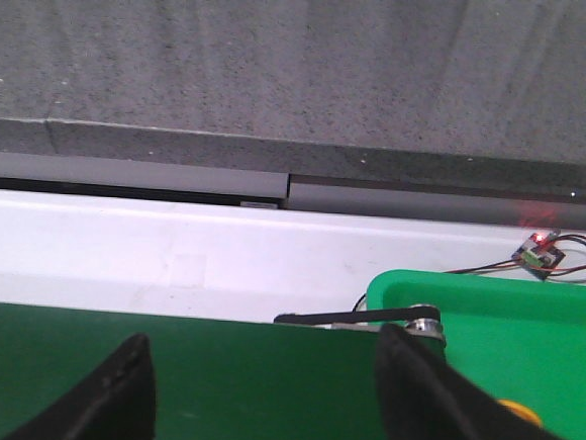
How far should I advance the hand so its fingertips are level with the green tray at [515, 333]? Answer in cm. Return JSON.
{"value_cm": 28.0}
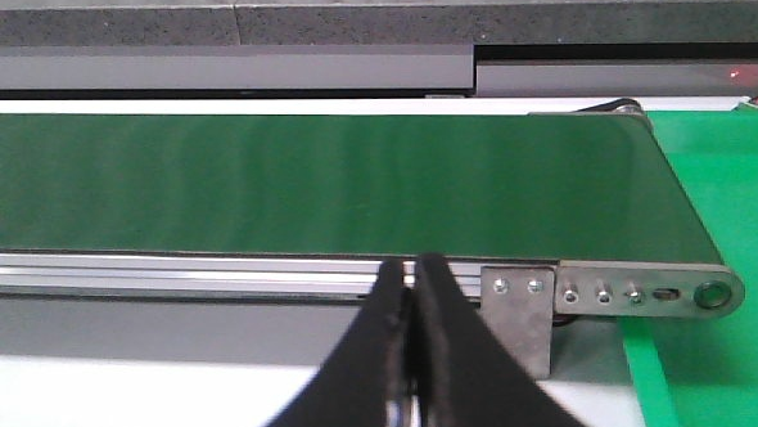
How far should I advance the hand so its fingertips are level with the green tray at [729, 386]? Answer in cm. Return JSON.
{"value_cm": 15.2}
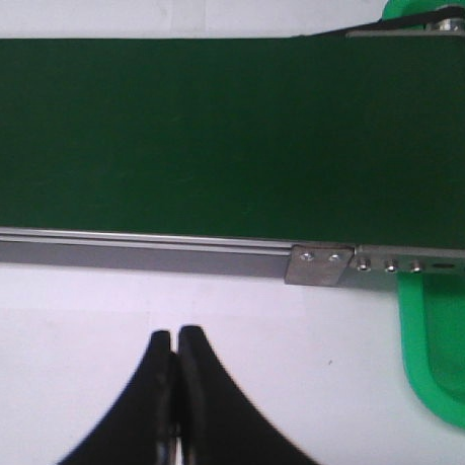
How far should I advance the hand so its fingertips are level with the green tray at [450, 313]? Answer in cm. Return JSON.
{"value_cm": 19.3}
